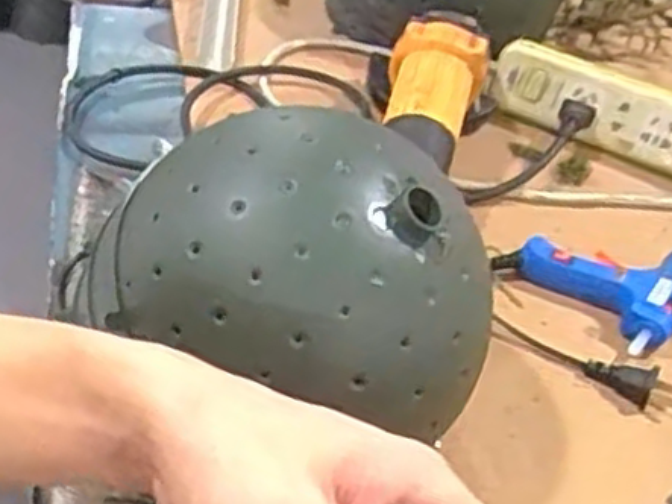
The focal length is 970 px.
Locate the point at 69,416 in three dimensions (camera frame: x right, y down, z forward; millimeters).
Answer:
(-92, 57, 326)

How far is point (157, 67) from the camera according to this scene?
2.727 ft

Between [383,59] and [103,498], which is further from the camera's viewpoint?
[383,59]

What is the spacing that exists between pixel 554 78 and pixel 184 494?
61.7 cm

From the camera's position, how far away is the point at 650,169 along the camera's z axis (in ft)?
2.65

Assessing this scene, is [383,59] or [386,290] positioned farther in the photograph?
[383,59]

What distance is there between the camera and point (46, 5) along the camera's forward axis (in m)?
2.32

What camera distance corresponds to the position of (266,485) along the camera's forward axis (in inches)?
10.95

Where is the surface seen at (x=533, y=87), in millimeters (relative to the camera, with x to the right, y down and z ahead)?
(164, -138, 831)

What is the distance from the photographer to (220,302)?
43.0cm

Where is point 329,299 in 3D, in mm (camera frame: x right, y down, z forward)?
(-3, 21, 425)

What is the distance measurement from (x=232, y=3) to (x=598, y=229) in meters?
0.41

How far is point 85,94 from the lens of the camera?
2.595ft

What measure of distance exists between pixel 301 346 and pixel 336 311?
22 mm

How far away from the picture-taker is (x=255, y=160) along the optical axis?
458mm

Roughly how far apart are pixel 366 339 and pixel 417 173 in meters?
0.09

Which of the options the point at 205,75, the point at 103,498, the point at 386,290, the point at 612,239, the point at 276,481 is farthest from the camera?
the point at 205,75

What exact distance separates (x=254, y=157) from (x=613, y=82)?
43.8 cm

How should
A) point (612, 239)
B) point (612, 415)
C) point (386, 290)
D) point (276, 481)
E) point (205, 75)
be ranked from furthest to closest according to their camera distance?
1. point (205, 75)
2. point (612, 239)
3. point (612, 415)
4. point (386, 290)
5. point (276, 481)

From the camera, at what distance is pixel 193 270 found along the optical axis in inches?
17.24

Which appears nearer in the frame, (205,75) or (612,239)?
(612,239)

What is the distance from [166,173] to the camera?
0.47 meters

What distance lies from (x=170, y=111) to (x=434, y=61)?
0.22 meters
